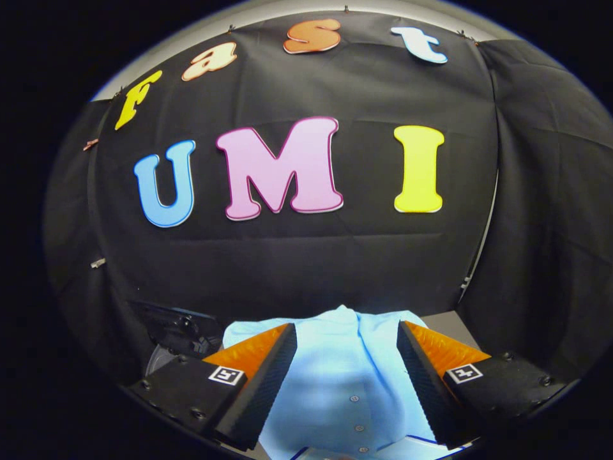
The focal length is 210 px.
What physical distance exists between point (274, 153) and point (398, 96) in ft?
1.374

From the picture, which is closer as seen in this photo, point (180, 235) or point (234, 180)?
point (234, 180)

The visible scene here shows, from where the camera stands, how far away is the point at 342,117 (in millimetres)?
508

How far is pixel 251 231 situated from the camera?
25.74 inches

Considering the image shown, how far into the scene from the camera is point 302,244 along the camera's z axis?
64.7 cm

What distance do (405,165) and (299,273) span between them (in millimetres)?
515

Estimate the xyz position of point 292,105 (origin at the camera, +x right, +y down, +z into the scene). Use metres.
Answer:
(-0.064, -0.417, 0.511)

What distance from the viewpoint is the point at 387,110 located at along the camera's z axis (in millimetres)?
480

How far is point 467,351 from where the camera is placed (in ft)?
0.223

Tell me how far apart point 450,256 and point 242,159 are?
0.807 m

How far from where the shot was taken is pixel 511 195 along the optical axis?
1.561 feet

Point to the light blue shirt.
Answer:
(343, 383)

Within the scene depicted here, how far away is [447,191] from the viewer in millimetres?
547

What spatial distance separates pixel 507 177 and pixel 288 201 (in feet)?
2.609

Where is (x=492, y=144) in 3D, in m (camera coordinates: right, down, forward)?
(0.634, -0.377, 0.460)

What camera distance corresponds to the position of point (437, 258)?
636 mm

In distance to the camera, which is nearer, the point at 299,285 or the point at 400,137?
the point at 400,137
